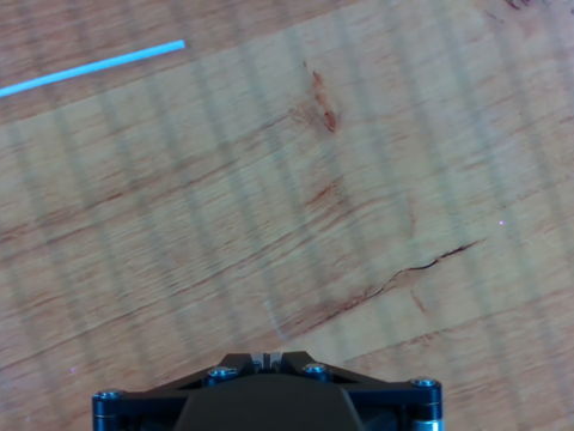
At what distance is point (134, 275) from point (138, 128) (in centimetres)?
12.1

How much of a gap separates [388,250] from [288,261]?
0.082m

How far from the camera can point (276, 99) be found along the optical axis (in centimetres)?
44.0

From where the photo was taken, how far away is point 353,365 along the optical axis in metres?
0.444

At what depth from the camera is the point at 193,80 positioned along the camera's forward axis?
439mm

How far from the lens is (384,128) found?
1.448 feet

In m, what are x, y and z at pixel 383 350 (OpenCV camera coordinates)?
(0.079, 0.110, 0.444)

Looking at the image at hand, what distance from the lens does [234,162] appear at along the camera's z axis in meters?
0.441

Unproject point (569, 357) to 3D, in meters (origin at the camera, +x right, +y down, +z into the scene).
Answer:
(0.230, 0.115, 0.446)

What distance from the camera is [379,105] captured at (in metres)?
0.441

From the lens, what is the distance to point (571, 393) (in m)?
0.447

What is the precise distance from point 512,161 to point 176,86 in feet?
0.913

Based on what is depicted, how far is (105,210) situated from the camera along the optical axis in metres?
0.440

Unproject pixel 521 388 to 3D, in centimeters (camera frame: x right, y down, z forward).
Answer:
(19.1, 14.1, 44.6)

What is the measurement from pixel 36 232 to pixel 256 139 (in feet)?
0.644

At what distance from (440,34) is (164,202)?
10.28 inches

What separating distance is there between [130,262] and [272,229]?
119mm

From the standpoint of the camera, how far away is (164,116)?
1.441ft
